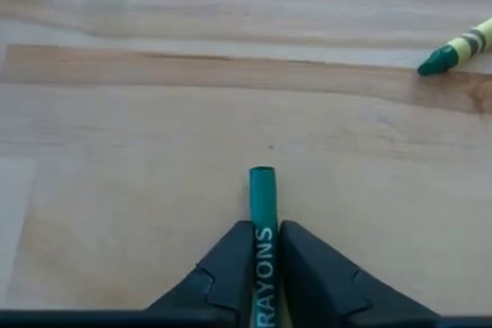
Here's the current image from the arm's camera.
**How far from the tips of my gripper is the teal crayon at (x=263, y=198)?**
32 millimeters

